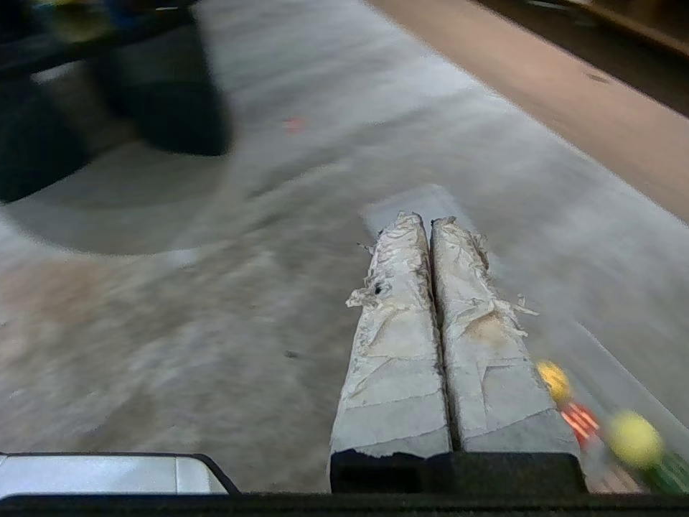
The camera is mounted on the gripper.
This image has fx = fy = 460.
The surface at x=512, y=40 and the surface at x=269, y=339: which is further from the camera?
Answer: That's the surface at x=512, y=40.
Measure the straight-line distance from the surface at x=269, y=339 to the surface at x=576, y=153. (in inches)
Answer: Roughly 31.6 in in a straight line.
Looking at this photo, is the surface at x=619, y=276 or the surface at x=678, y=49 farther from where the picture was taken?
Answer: The surface at x=678, y=49 is the more distant one.
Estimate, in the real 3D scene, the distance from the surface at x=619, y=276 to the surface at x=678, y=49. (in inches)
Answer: approx 26.8 in
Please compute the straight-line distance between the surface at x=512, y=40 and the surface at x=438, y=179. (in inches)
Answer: Roughly 27.2 in.
